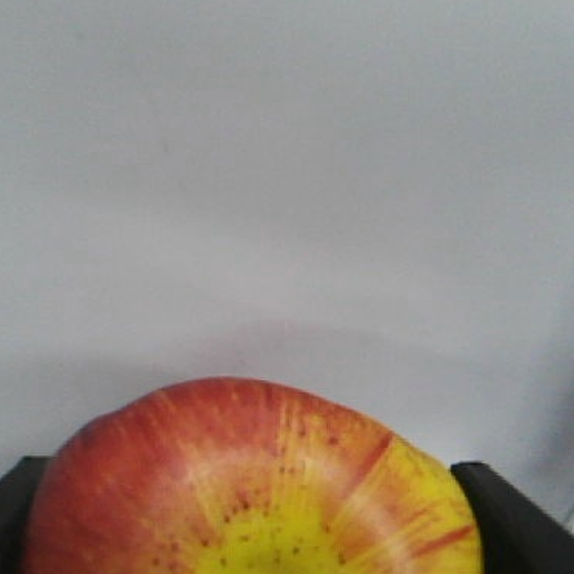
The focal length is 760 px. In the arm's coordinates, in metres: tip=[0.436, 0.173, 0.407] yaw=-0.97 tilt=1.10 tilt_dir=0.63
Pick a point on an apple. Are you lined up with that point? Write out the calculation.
Apple: at (260, 565)
Spot straight below the gripper: (260, 517)
Error right in the image ~ 0.001 m
Error up in the image ~ -0.016 m
Image right, in the arm's axes = (cos(yaw), sin(yaw)) = (cos(-0.97), sin(-0.97)) = (0.565, -0.825)
Image up, in the arm's axes = (-sin(yaw), cos(yaw)) = (0.825, 0.565)
Move = error right * image right + error up * image up = 0.001 * (0.565, -0.825) + (-0.016) * (0.825, 0.565) = (-0.013, -0.010) m
Goal = tip + move = (0.436, 0.173) + (-0.013, -0.010) = (0.423, 0.163) m
Length of the move = sqrt((-0.013)**2 + (-0.010)**2) = 0.016 m
Lined up (within 0.02 m)? 0.016 < 0.02, so yes
